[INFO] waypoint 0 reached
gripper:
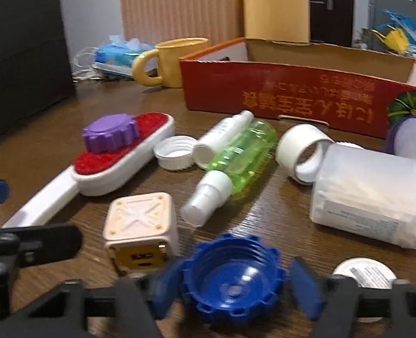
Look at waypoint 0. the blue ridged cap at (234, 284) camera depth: 13.3 centimetres
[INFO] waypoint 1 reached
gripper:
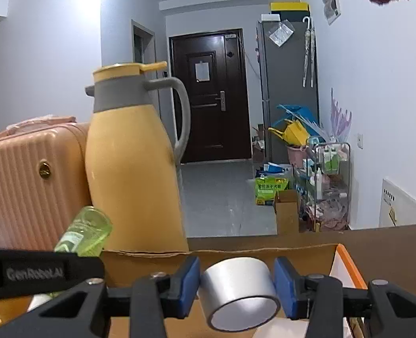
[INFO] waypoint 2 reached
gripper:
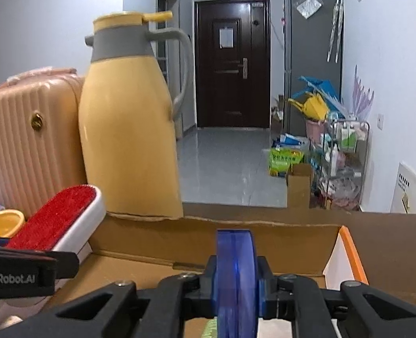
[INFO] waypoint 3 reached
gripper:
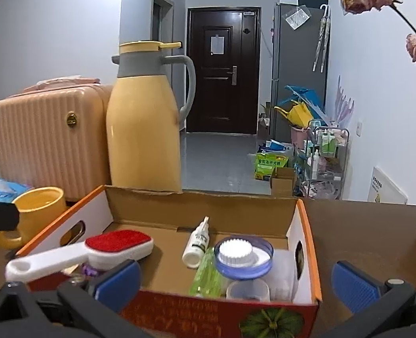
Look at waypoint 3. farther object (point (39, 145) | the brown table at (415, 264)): point (39, 145)
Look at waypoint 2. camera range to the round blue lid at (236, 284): 10.1 centimetres
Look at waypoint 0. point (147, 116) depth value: 31.5 centimetres
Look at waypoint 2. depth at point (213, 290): 9.5 centimetres
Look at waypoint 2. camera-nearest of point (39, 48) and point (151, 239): point (151, 239)
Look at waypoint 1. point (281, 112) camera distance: 275.0 centimetres
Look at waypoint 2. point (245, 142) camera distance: 402.1 centimetres
